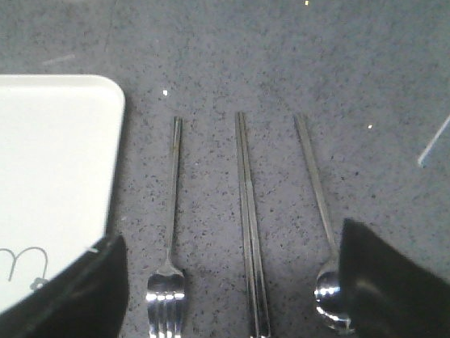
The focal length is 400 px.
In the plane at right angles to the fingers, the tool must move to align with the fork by 47mm to the left and 109mm down.
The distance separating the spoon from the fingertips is 185mm.
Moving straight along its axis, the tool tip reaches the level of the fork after 123mm.
